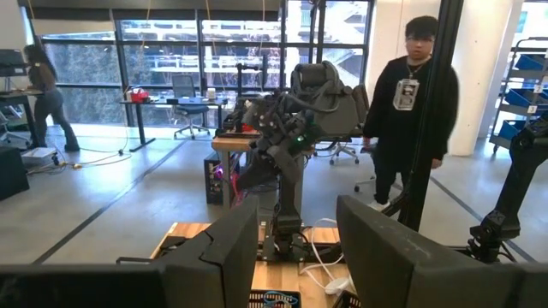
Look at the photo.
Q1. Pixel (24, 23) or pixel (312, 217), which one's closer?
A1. Pixel (312, 217)

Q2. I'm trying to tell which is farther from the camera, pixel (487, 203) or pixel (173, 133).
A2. Pixel (173, 133)

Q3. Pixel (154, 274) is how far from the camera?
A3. About 3 cm

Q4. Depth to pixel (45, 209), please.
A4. About 271 cm

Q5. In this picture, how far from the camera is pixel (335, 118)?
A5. About 40 cm

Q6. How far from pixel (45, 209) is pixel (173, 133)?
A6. About 247 cm

